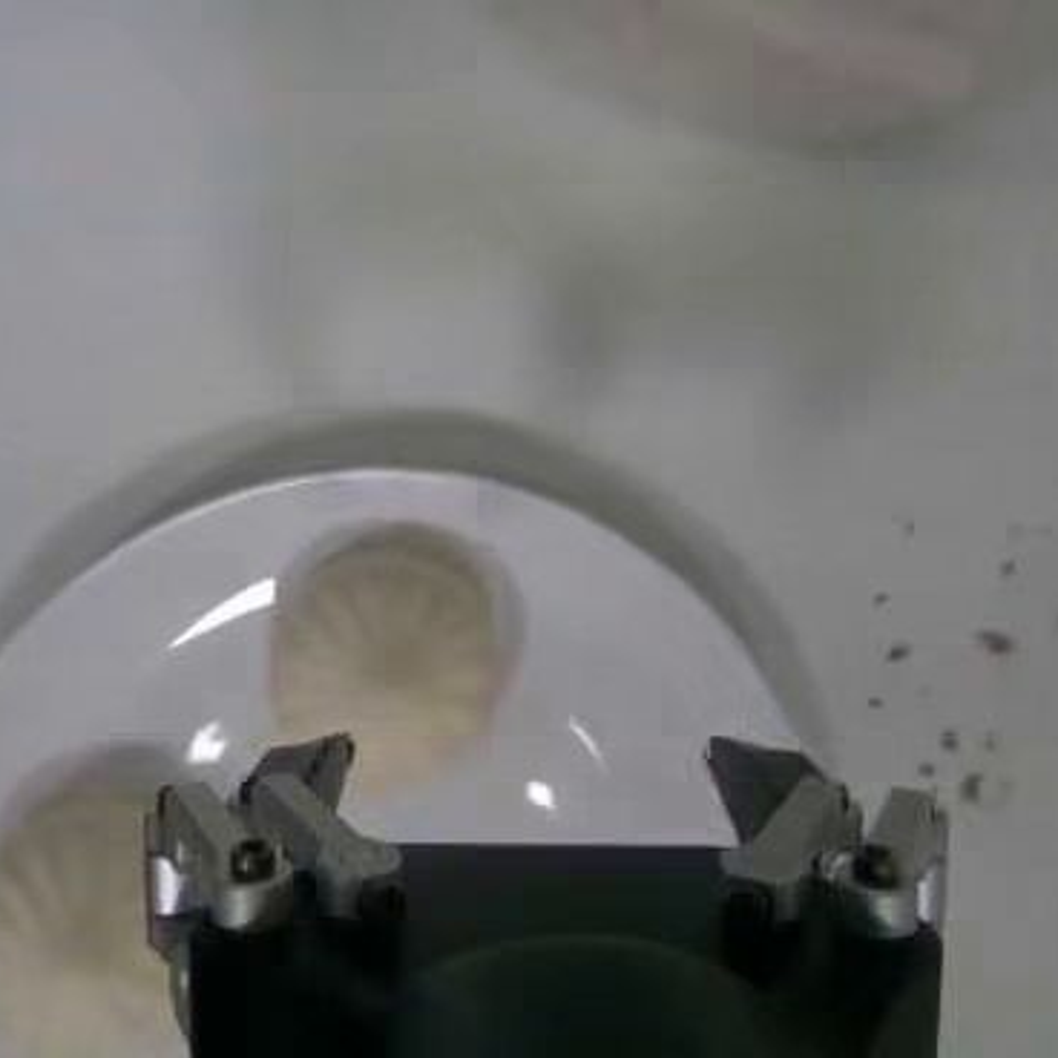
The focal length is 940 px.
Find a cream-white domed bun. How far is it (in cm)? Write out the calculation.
Pixel: (392, 662)
Endpoints: (361, 536), (409, 779)
Size in the image = sqrt((409 - 361)**2 + (779 - 536)**2) = 248 px
Physical size ~ 8.6 cm
Distance from the camera = focal length * physical size / size in the image = 940 * 8.6 / 248 = 32.6 cm
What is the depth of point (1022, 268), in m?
0.369
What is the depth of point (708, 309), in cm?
35.5
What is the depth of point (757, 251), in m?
0.357
